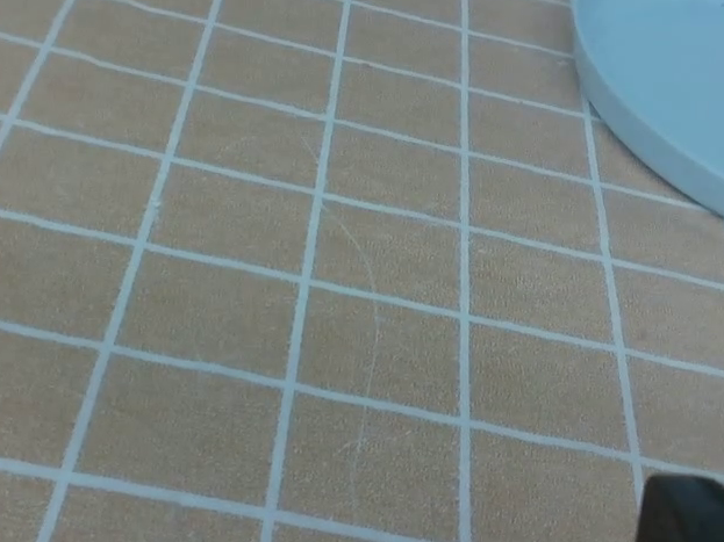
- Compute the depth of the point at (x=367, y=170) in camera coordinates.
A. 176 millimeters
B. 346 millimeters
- B
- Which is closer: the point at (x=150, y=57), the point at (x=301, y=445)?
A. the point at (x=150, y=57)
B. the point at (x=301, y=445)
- B
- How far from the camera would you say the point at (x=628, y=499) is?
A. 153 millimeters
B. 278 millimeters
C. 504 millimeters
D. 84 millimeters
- B
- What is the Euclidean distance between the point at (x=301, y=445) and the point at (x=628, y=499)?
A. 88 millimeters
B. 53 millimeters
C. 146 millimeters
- A
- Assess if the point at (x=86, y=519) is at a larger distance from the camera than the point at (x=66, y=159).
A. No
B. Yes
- A
